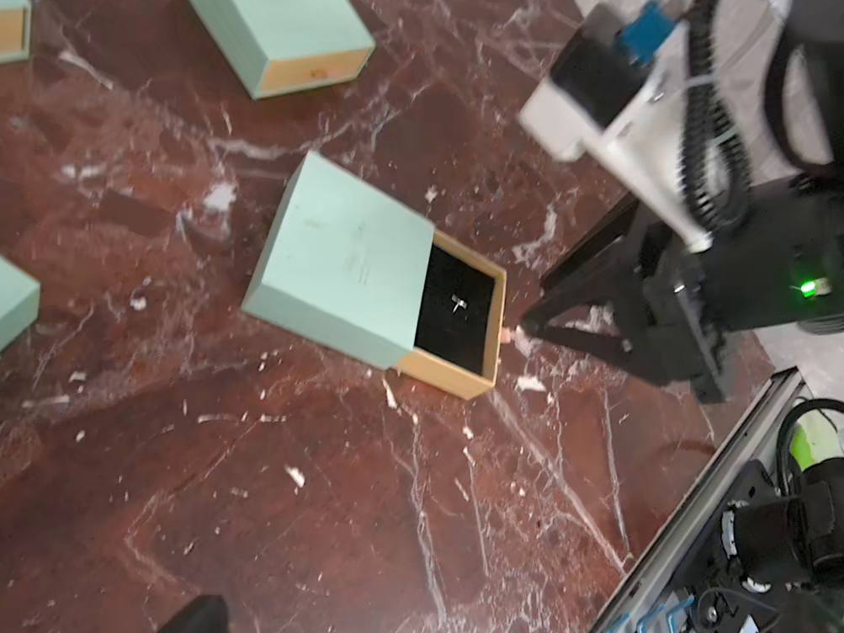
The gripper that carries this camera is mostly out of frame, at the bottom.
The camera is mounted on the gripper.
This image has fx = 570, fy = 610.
does the gripper need to shift left to line up with the box at pixel x=294, y=39 -> Yes
What advance is still needed to bring the fingertips level with the box at pixel x=294, y=39? Tell me briefly. -> About 33.9 cm.
